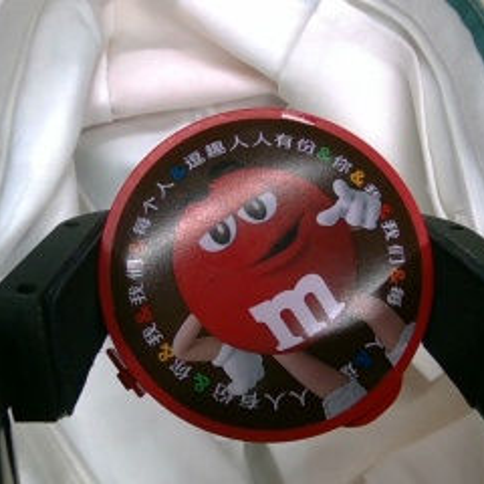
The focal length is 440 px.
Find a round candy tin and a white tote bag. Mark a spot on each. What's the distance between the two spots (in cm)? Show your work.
Round candy tin: at (267, 257), depth ≈ 7.4 cm
White tote bag: at (91, 75), depth ≈ 21.7 cm
Gap in the image plane ≈ 11.3 cm
Depth gap = 21.7 − 7.4 = 14.3 cm
Distance = √(gap in the image plane² + depth gap²) = √(11.3² + 14.3²) = 18.2 cm
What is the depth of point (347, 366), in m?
0.07
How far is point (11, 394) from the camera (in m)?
0.07
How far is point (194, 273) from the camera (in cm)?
7.4
